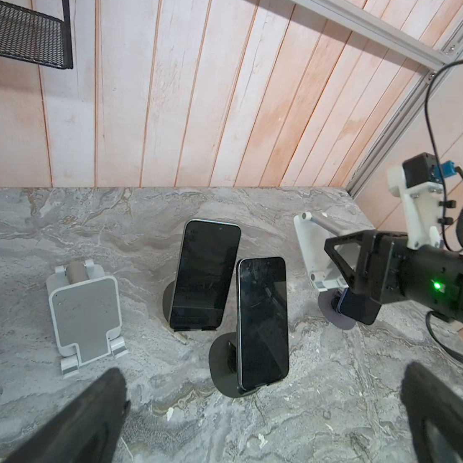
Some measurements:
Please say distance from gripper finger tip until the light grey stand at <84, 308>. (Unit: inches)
It measures 11.9 inches.
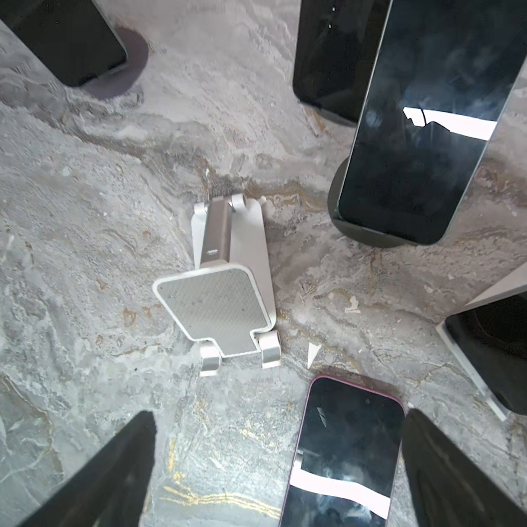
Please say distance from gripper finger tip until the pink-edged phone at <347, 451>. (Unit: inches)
It measures 6.1 inches.
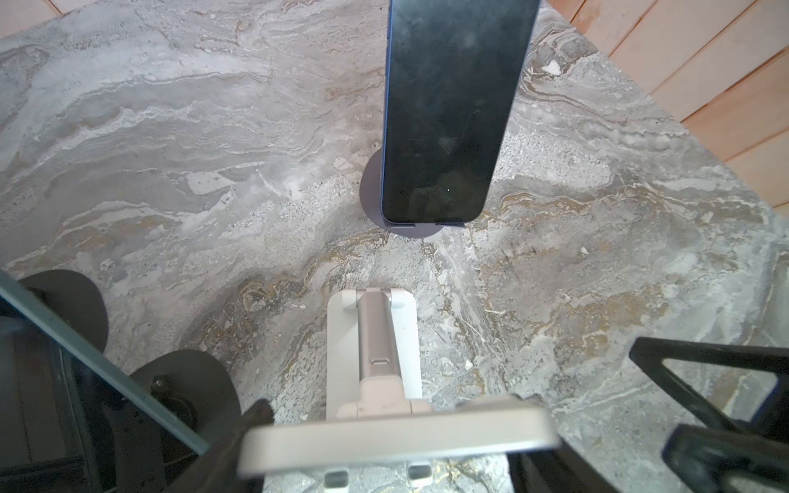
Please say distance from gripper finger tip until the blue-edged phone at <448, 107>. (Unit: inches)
It measures 5.5 inches.
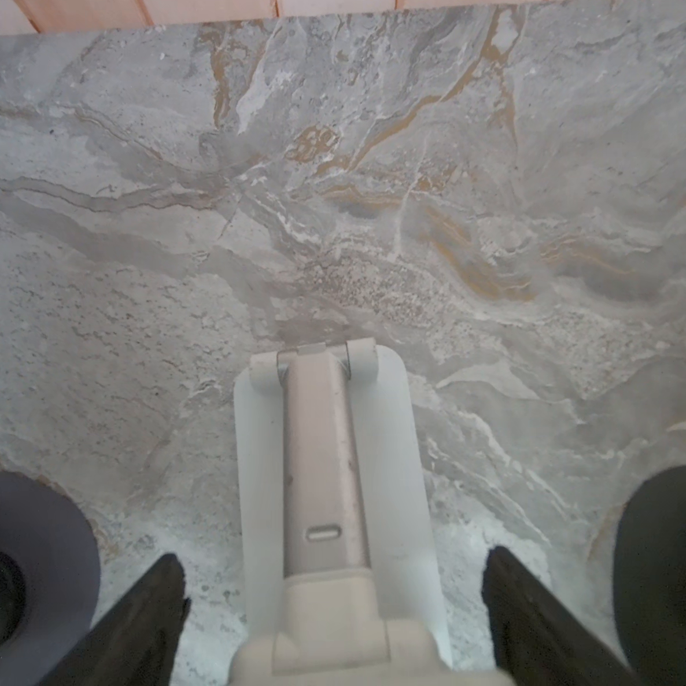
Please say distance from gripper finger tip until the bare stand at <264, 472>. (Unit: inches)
It measures 2.4 inches.
